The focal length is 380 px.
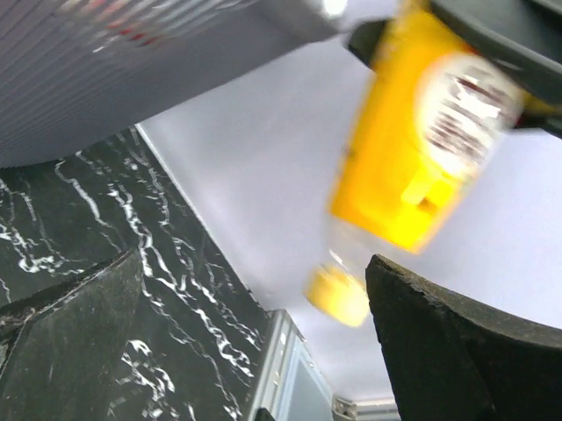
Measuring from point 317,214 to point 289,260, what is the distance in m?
0.10

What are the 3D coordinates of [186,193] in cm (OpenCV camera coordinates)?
(-14.0, -2.5, 55.4)

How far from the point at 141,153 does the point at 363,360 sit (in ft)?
1.85

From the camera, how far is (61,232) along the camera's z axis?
0.35 m

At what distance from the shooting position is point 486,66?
16.4 centimetres

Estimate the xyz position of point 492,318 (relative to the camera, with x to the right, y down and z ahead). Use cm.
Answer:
(4.6, 2.3, 8.4)

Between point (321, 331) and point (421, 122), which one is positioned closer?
point (421, 122)

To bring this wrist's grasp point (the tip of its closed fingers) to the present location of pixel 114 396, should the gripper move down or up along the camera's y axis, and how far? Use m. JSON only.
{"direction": "down", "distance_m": 0.158}

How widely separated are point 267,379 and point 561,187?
0.48 metres

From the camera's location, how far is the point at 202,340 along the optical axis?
0.49 metres

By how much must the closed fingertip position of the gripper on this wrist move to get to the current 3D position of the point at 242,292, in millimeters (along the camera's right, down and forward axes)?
(-50, 112, 460)

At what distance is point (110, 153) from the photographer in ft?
1.45

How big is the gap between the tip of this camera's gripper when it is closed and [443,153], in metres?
0.09

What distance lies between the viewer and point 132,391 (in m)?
0.37

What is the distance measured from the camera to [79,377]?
9.6cm

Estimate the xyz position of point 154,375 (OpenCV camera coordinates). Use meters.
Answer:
(-0.137, 0.178, 0.397)

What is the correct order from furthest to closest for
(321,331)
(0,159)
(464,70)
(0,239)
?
(321,331) > (0,239) > (0,159) > (464,70)

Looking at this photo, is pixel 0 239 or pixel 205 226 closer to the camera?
pixel 0 239

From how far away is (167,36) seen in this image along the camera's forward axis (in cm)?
18.5

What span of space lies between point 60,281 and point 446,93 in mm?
341

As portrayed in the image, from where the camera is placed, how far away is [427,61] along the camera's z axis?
16.5 centimetres

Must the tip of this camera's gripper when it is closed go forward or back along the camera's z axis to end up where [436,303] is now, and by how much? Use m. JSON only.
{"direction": "back", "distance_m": 0.055}

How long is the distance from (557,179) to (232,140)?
0.42 m

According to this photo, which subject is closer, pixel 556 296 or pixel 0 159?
pixel 0 159

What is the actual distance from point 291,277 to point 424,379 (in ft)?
1.82

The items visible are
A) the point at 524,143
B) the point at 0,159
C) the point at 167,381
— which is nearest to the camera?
the point at 0,159

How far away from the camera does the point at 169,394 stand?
16.11 inches
